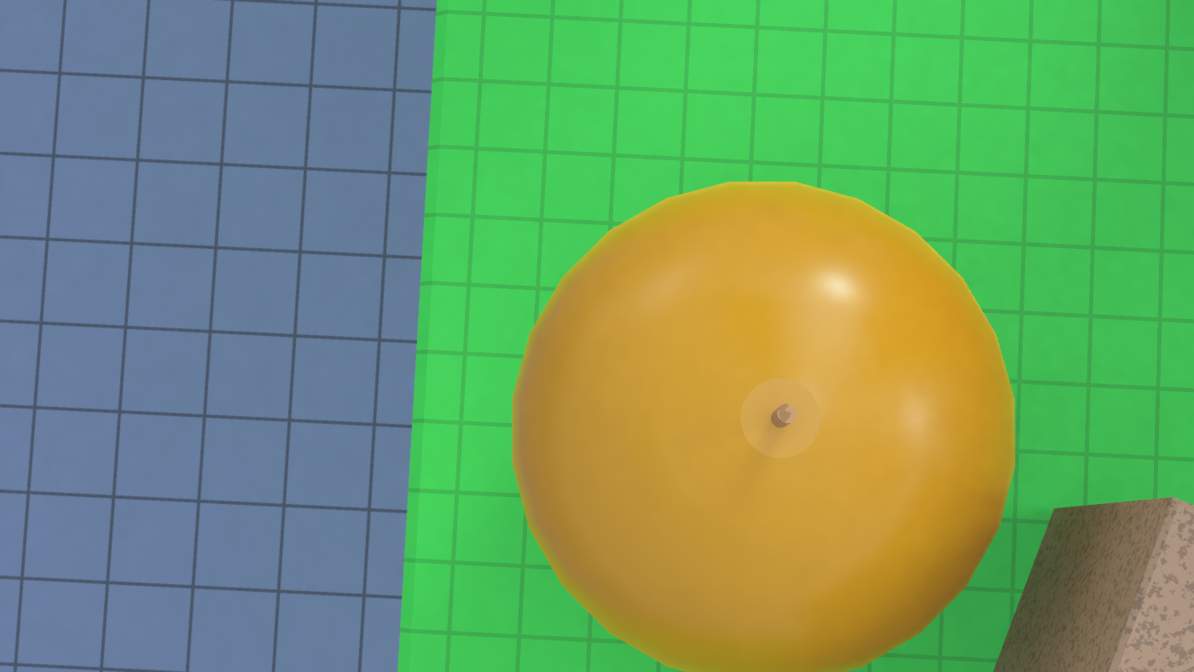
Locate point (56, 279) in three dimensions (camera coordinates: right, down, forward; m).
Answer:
(-0.261, -0.027, 1.082)

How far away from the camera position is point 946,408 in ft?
0.976

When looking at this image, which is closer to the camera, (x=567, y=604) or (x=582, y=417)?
(x=582, y=417)

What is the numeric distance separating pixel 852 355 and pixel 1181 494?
0.090 m

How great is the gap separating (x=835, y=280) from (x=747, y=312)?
0.013 metres

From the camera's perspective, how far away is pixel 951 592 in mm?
311

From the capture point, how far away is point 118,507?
1.072 m

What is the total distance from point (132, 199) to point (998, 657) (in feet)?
2.610

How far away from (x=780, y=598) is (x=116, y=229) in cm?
83.4

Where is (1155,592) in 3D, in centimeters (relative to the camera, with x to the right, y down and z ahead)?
(7.0, 3.2, 28.1)

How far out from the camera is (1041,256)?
36.1 cm

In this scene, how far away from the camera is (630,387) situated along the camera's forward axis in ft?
0.972

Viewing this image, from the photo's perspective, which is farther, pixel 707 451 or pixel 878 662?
pixel 878 662

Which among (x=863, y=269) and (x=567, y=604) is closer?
(x=863, y=269)

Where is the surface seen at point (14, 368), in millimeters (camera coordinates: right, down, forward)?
(-280, 16, 1078)

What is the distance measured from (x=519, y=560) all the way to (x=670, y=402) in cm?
7.2

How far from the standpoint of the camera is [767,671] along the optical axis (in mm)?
308

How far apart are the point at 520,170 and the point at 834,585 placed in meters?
0.100

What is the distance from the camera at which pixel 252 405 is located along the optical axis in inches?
42.38

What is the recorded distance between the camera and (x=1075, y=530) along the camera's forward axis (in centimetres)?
33.4

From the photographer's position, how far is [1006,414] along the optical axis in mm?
310
